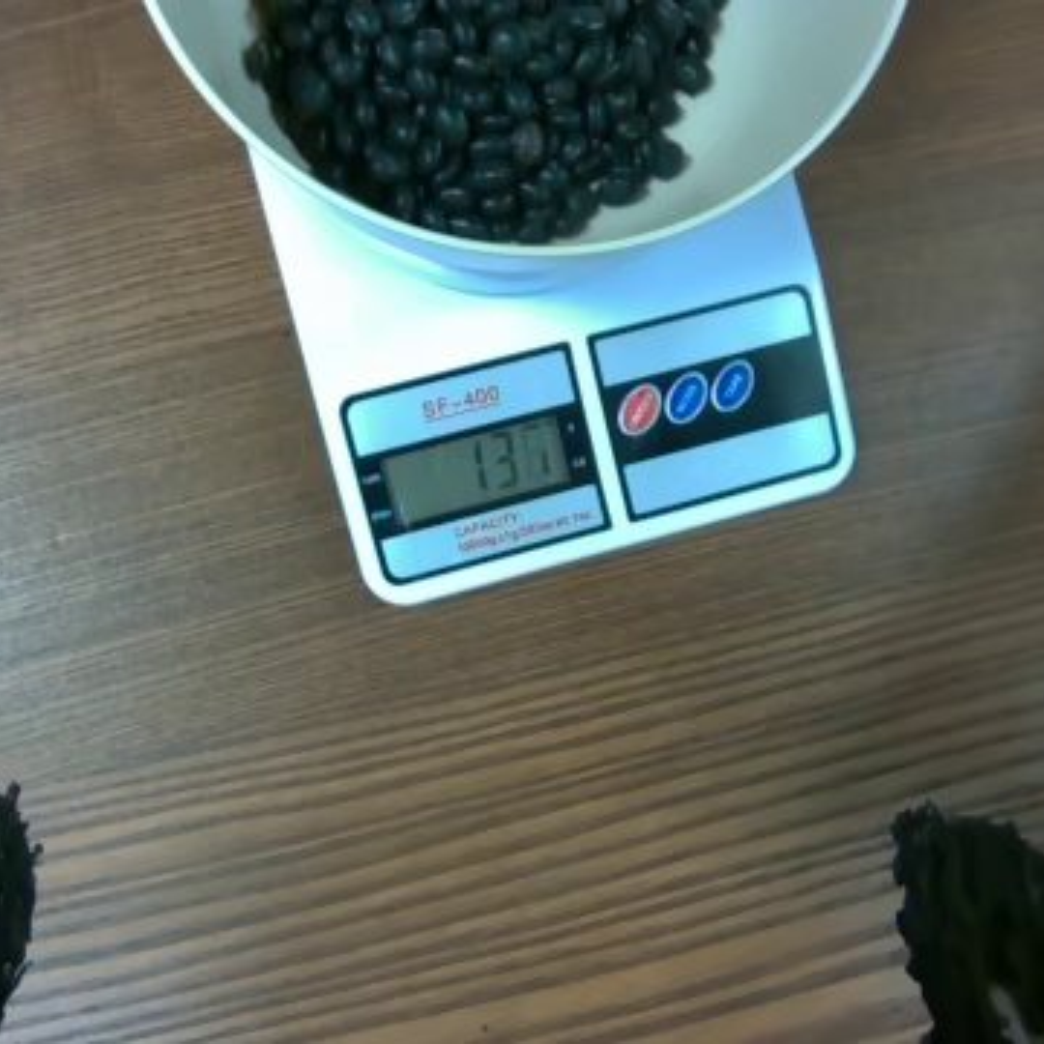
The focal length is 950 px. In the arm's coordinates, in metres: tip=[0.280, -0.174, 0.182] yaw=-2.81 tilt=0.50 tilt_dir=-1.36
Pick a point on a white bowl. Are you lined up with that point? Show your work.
White bowl: pixel (798, 53)
Where the gripper would land: (446, 659)
Gap right in the picture ~ 0.081 m
Gap up in the picture ~ 0.151 m
Picture right, in the arm's axes = (cos(yaw), sin(yaw)) = (cos(-2.81), sin(-2.81)) = (-0.946, -0.326)
Picture up, in the arm's axes = (-sin(yaw), cos(yaw)) = (0.326, -0.946)
Move = gap right * picture right + gap up * picture up = 0.081 * (-0.946, -0.326) + 0.151 * (0.326, -0.946) = (-0.027, -0.169) m
Goal = tip + move = (0.280, -0.174) + (-0.027, -0.169) = (0.253, -0.343) m
Length of the move = sqrt((-0.027)**2 + (-0.169)**2) = 0.171 m
Lined up (within 0.02 m)? 0.171 >= 0.02, so no
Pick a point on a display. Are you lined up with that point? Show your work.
Display: pixel (497, 465)
Where the gripper would land: (446, 659)
Gap right in the picture ~ 0.014 m
Gap up in the picture ~ 0.057 m
Picture right, in the arm's axes = (cos(yaw), sin(yaw)) = (cos(-2.81), sin(-2.81)) = (-0.946, -0.326)
Picture up, in the arm's axes = (-sin(yaw), cos(yaw)) = (0.326, -0.946)
Move = gap right * picture right + gap up * picture up = 0.014 * (-0.946, -0.326) + 0.057 * (0.326, -0.946) = (0.005, -0.058) m
Goal = tip + move = (0.280, -0.174) + (0.005, -0.058) = (0.285, -0.232) m
Length of the move = sqrt(0.005**2 + (-0.058)**2) = 0.058 m
Lined up (within 0.02 m)? 0.058 >= 0.02, so no
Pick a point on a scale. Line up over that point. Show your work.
Scale: pixel (561, 421)
Where the gripper would land: (446, 659)
Gap right in the picture ~ 0.033 m
Gap up in the picture ~ 0.070 m
Picture right, in the arm's axes = (cos(yaw), sin(yaw)) = (cos(-2.81), sin(-2.81)) = (-0.946, -0.326)
Picture up, in the arm's axes = (-sin(yaw), cos(yaw)) = (0.326, -0.946)
Move = gap right * picture right + gap up * picture up = 0.033 * (-0.946, -0.326) + 0.070 * (0.326, -0.946) = (-0.008, -0.077) m
Goal = tip + move = (0.280, -0.174) + (-0.008, -0.077) = (0.272, -0.251) m
Length of the move = sqrt((-0.008)**2 + (-0.077)**2) = 0.077 m
Lined up to begin with (within 0.02 m)? 0.077 >= 0.02, so no
